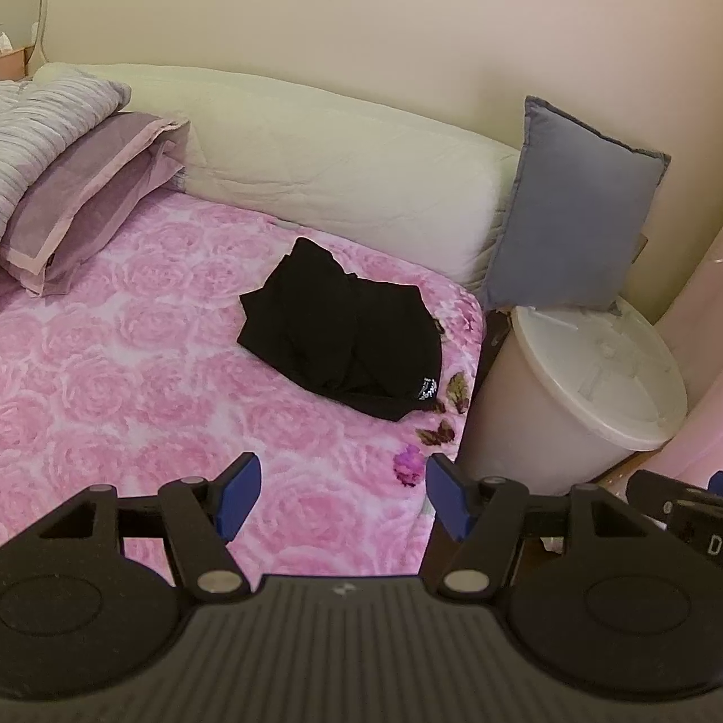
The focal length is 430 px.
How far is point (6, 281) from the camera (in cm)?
65.8
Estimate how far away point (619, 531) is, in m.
0.071
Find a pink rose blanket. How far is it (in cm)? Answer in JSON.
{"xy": [125, 360], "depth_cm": 61.4}
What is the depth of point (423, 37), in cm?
71.2
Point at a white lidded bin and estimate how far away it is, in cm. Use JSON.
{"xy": [595, 389], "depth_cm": 72.6}
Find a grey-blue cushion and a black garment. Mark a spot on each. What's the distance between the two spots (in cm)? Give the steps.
Grey-blue cushion: at (571, 213), depth ≈ 71.3 cm
Black garment: at (346, 338), depth ≈ 65.8 cm
Gap across the image ≈ 51.6 cm
Depth gap = 71.3 − 65.8 = 5.5 cm
Total distance = √(gap across the image² + depth gap²) = √(51.6² + 5.5²) = 51.9 cm
